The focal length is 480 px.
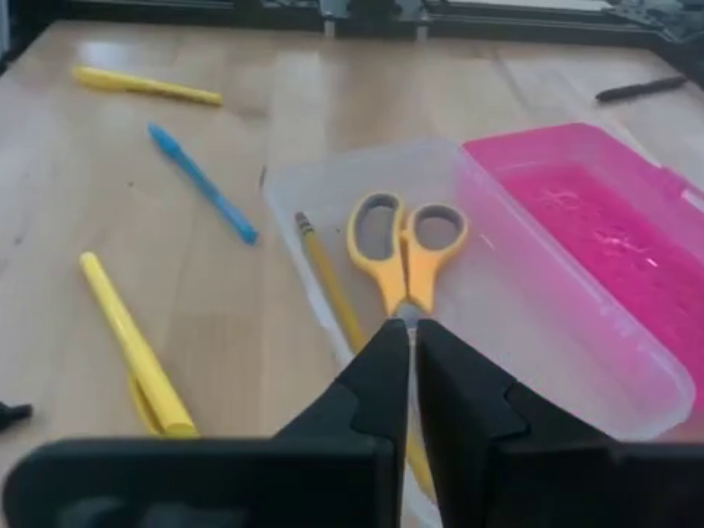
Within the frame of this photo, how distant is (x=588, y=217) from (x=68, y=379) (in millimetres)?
327

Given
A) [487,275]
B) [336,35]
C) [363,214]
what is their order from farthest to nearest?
[336,35] > [363,214] > [487,275]

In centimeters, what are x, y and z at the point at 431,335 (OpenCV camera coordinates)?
(1.6, 1.4, 9.3)

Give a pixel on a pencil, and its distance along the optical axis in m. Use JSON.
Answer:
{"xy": [327, 279], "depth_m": 0.271}

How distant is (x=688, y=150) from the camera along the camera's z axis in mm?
417

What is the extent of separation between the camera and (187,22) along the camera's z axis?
53.3cm

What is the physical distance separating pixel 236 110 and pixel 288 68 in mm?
99

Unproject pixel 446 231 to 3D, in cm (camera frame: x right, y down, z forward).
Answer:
(6.0, -2.1, 30.1)

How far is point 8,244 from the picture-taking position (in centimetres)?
28.0

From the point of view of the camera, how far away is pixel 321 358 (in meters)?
0.238

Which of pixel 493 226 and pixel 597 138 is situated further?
pixel 597 138

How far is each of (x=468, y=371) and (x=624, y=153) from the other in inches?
13.57

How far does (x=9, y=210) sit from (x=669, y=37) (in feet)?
2.341

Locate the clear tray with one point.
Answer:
(518, 352)

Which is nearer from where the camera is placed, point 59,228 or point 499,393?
point 499,393

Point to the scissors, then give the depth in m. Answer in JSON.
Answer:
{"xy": [407, 245], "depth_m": 0.285}

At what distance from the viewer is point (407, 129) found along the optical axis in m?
0.407

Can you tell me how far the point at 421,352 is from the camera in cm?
8.9

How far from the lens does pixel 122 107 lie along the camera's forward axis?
39.9 centimetres

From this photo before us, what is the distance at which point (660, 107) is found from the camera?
1.559 feet
